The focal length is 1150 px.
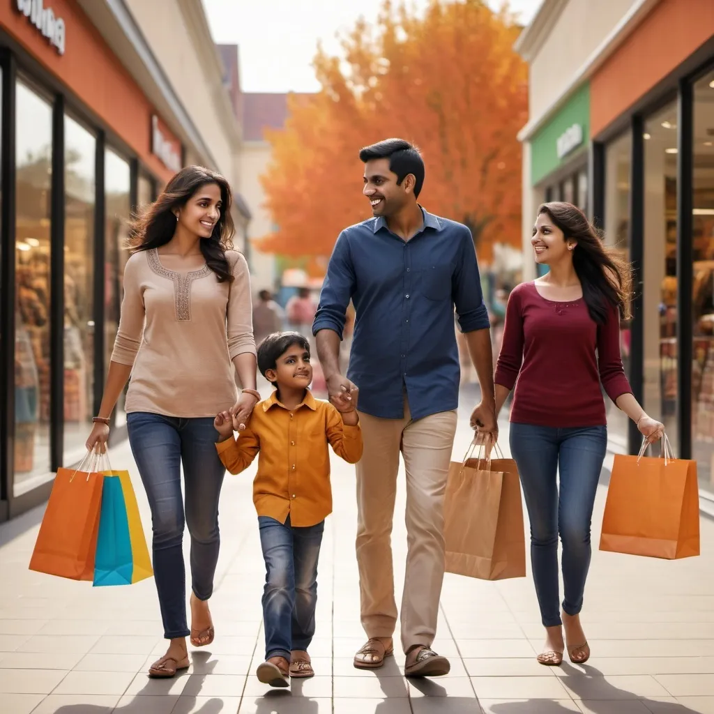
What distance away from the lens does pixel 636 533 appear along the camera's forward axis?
177 inches

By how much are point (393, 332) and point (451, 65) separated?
22.3m

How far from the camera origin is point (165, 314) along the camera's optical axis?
4469mm

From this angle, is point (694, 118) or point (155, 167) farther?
point (155, 167)

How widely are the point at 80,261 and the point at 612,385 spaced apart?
302 inches

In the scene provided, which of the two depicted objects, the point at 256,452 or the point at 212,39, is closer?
the point at 256,452

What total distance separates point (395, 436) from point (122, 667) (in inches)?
55.8

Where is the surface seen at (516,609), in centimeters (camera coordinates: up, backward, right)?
(-124, -565, 78)

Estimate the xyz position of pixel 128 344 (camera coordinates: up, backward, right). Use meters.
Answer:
(0.05, -4.61, -0.92)

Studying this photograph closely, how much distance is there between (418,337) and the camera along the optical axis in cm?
458

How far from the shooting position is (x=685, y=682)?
4391mm

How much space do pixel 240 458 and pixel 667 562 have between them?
11.5ft

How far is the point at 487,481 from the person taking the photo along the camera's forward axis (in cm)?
460

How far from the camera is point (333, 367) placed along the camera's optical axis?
4.28m

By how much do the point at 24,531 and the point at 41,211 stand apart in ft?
9.64

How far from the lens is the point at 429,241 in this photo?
15.3ft

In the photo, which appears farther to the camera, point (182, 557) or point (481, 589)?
point (481, 589)

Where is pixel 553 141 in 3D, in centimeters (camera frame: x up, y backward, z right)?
(311, -1658, 284)

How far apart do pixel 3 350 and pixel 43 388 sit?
1466mm

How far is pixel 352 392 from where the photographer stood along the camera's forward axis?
166 inches

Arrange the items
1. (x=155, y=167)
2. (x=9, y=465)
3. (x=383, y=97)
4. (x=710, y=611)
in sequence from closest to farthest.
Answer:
(x=710, y=611) < (x=9, y=465) < (x=155, y=167) < (x=383, y=97)

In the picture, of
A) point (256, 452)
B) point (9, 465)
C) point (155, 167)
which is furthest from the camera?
point (155, 167)

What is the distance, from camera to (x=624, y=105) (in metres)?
11.4
